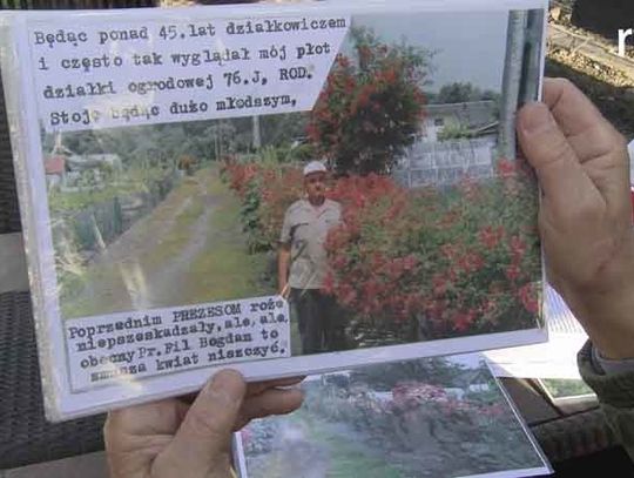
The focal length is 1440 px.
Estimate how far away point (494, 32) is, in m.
0.795
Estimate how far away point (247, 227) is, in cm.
78.3
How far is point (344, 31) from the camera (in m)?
0.774
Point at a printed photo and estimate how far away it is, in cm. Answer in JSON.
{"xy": [324, 196], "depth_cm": 78.7}
